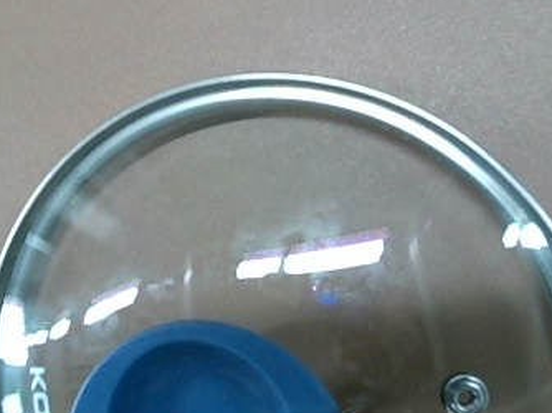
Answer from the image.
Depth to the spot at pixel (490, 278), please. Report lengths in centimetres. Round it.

It's roughly 17 centimetres from the lens.

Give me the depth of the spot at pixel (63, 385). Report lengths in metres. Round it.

It's 0.19 metres away.

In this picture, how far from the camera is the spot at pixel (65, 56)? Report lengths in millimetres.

I'd estimate 193 millimetres.

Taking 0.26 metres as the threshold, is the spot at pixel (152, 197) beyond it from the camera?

no

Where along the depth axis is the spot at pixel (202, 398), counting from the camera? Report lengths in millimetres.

134 millimetres from the camera.

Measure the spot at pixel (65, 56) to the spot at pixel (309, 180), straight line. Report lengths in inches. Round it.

About 3 inches apart.

